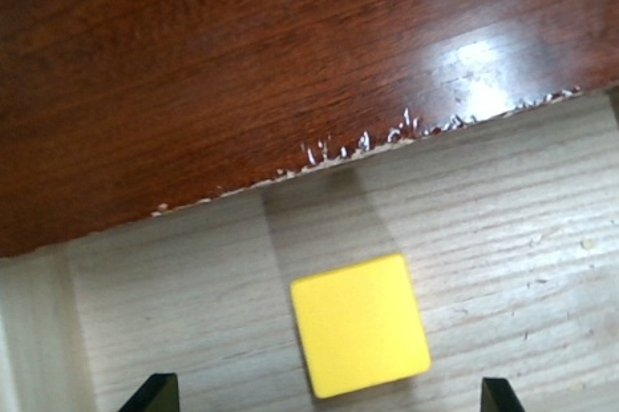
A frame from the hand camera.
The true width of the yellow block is 4.9 cm.
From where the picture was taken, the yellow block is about 21.0 cm away.
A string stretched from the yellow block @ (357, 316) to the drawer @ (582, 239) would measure 12.2 cm.
